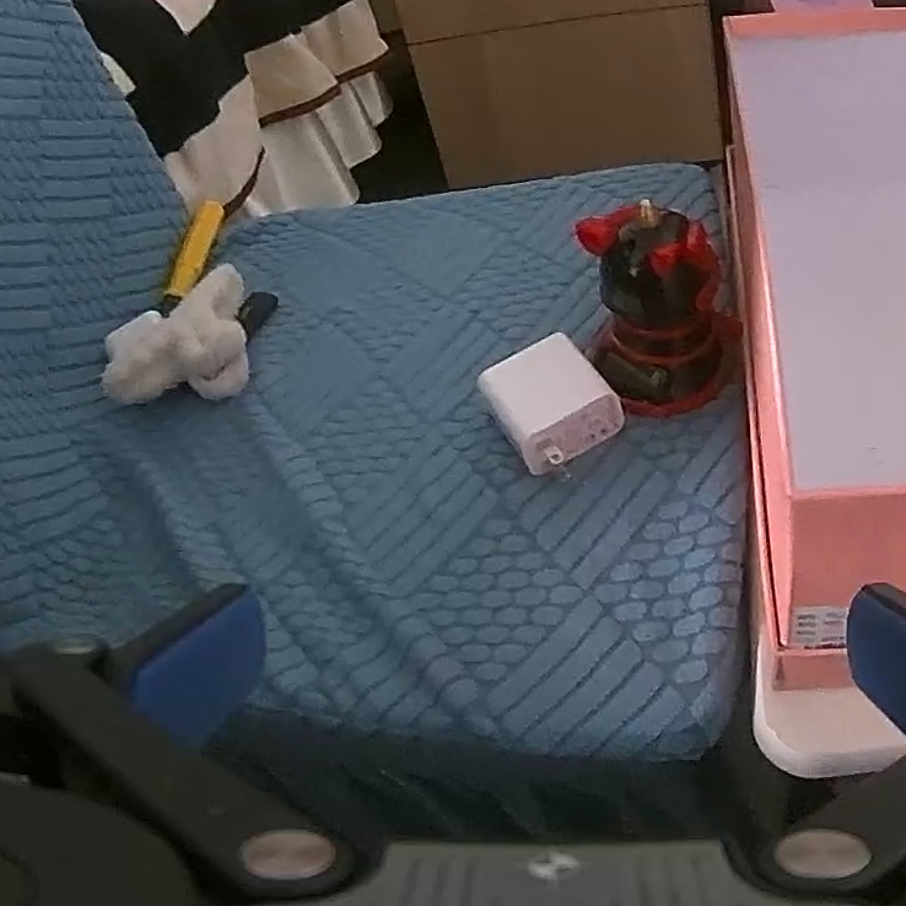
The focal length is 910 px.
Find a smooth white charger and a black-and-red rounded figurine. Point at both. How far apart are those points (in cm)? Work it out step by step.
Smooth white charger: pixel (554, 400), depth ≈ 42.0 cm
Black-and-red rounded figurine: pixel (654, 329), depth ≈ 42.6 cm
Difference across the image ≈ 5.7 cm
Depth difference = 42.6 - 42.0 = 0.6 cm
Distance = √(difference across the image² + depth difference²) = √(5.7² + 0.6²) = 5.7 cm
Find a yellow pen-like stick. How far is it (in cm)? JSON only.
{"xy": [192, 248], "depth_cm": 60.5}
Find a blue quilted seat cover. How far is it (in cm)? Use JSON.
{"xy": [445, 501], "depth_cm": 42.8}
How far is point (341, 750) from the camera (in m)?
0.368
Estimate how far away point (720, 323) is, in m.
0.437
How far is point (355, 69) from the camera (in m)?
1.025
